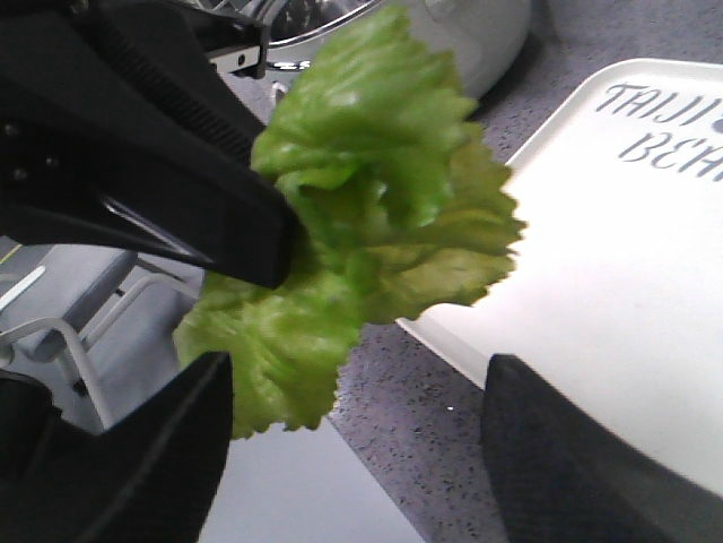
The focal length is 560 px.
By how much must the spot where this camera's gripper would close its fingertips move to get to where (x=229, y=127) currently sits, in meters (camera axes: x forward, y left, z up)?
(0.009, 0.030, 0.059)

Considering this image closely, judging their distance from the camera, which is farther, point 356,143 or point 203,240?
point 203,240

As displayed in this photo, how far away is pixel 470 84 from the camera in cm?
43.4

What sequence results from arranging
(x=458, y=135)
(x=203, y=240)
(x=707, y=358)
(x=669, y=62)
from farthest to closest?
(x=669, y=62), (x=707, y=358), (x=203, y=240), (x=458, y=135)

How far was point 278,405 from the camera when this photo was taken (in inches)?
5.05

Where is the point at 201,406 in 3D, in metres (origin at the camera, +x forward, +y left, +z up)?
(0.096, 0.027, -0.026)

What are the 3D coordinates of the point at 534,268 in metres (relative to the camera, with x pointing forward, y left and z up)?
(0.345, -0.107, -0.009)

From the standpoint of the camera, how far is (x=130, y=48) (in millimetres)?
128

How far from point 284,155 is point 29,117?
5.3cm

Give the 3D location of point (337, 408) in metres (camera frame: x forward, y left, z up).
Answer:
(0.358, 0.015, -0.099)

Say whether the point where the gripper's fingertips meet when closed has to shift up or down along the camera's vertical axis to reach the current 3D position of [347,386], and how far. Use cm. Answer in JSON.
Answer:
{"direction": "down", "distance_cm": 5.6}

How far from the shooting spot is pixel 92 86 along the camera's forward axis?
110 millimetres

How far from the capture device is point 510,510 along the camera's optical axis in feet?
0.342

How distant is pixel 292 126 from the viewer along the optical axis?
0.112 meters

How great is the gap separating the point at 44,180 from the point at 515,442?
11.6cm

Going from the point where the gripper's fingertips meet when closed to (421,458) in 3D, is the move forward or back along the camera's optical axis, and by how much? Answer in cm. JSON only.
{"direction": "forward", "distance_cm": 18.7}

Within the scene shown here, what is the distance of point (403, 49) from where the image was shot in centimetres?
9.6

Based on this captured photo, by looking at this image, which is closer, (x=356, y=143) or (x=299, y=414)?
(x=356, y=143)

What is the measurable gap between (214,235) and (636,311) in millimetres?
251

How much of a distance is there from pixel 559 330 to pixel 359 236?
233 millimetres

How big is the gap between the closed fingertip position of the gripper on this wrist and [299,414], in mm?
25

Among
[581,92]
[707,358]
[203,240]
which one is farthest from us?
[581,92]

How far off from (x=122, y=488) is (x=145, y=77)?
94 millimetres

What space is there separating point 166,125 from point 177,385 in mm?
50

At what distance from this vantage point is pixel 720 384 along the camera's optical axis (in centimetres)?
25.4

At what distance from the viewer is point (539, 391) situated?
0.325 feet
